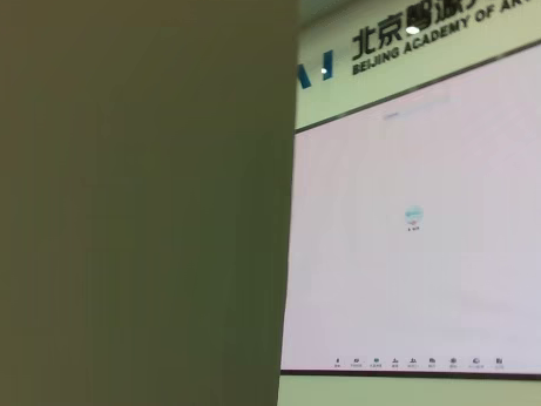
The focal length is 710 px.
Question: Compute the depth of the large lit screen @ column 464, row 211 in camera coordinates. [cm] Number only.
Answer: 471

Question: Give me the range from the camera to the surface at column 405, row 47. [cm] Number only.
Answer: 548

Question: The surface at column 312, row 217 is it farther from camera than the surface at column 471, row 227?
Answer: yes

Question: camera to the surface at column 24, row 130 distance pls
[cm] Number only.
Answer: 44

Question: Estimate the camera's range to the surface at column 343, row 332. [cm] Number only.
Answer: 532

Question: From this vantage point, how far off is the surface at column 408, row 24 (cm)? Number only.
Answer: 551

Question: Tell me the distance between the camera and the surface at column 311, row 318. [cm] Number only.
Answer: 560

